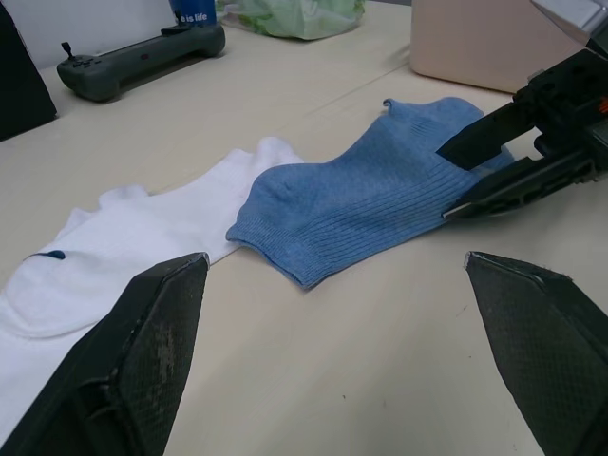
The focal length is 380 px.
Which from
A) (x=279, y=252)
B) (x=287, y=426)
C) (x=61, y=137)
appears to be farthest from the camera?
(x=61, y=137)

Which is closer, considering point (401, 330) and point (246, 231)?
point (401, 330)

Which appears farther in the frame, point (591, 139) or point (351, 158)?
point (351, 158)

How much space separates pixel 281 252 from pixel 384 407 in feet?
0.333

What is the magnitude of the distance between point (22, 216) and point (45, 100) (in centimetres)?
17.6

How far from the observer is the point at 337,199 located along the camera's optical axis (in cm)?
24.4

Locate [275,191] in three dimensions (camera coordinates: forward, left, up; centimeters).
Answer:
(25.3, 1.7, 2.4)

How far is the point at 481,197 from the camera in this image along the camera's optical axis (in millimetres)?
214

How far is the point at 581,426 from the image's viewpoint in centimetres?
6.1

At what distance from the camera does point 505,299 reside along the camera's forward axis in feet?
0.268

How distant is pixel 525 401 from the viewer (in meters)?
0.076

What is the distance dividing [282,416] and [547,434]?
0.368ft

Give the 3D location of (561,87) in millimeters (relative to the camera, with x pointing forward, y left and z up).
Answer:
(206, -144, 77)

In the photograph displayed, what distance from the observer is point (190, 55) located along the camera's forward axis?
1.791ft

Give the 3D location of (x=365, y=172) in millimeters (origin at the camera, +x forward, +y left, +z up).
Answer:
(259, -44, 37)

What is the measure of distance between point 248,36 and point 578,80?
52.4 cm

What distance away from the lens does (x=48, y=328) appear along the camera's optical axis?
0.193 m

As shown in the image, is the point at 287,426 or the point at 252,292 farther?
the point at 252,292

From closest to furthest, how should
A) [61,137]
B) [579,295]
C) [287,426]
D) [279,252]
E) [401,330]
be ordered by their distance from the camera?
[579,295] → [287,426] → [401,330] → [279,252] → [61,137]

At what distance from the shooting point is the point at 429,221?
23.2 centimetres

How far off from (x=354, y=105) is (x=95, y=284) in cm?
28.9

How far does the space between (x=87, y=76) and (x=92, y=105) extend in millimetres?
34

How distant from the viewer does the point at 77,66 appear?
1.392 ft
